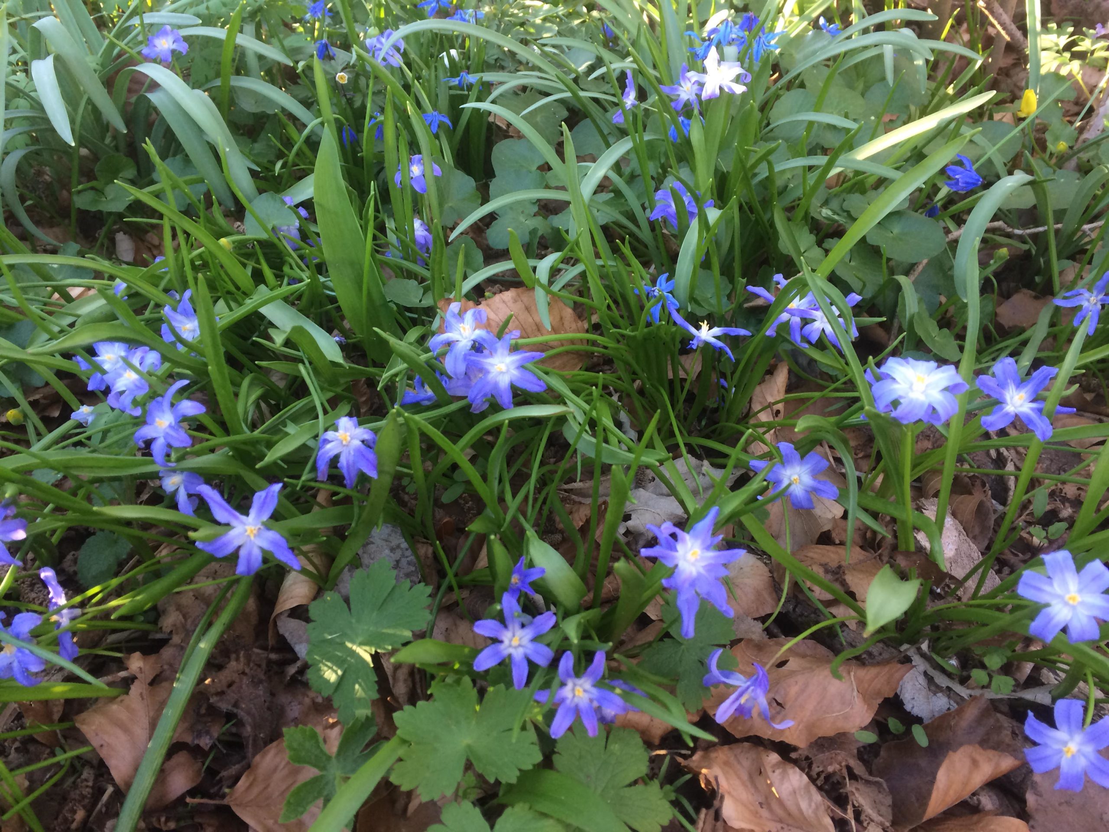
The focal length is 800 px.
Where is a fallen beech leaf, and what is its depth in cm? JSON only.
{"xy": [810, 690], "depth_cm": 33.4}
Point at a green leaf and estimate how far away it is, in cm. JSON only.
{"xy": [361, 636], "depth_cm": 30.4}
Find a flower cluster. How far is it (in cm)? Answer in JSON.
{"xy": [479, 363], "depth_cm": 31.1}
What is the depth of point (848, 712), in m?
0.328
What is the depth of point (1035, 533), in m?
0.391
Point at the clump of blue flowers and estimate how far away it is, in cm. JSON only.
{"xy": [693, 566], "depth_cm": 27.2}
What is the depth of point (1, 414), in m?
0.415
